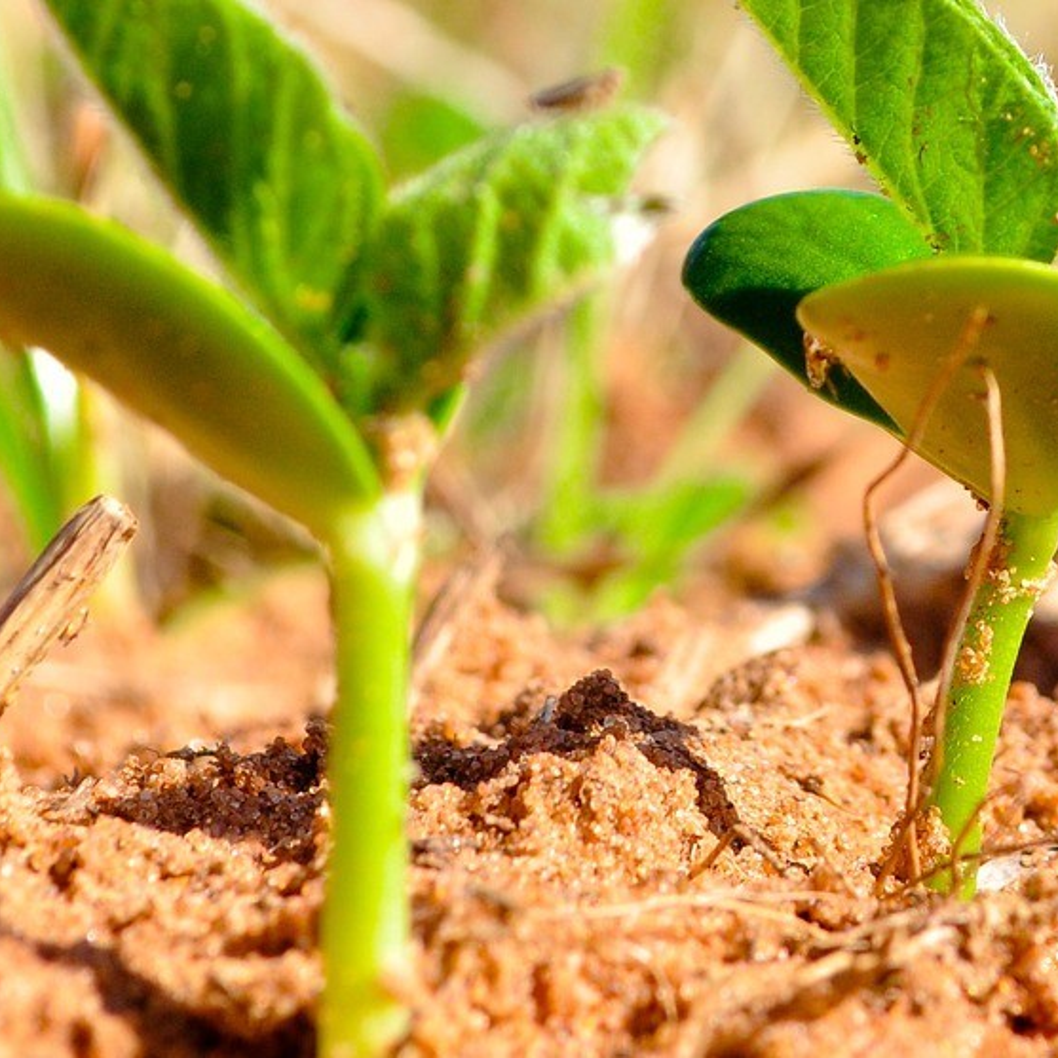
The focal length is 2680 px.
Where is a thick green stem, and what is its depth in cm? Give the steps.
Position in the image: (986, 680)
Edges: (937, 884), (1024, 517)
Apparent size = sqrt((1024 - 937)^2 + (884 - 517)^2) = 377 px
Actual size ≈ 2.3 cm
Distance from the camera = focal length * actual size / apparent size = 2680 * 2.3 / 377 = 16.4 cm
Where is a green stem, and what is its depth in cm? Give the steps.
Position in the image: (367, 783)
Edges: (358, 1055), (388, 496)
Apparent size = sqrt((388 - 358)^2 + (1055 - 496)^2) = 560 px
Actual size ≈ 3.0 cm
Distance from the camera = focal length * actual size / apparent size = 2680 * 3.0 / 560 = 14.4 cm
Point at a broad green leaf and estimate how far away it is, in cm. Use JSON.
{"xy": [141, 342], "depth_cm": 13.7}
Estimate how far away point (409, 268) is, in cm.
14.7
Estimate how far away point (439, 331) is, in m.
0.147
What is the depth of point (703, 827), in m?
0.169
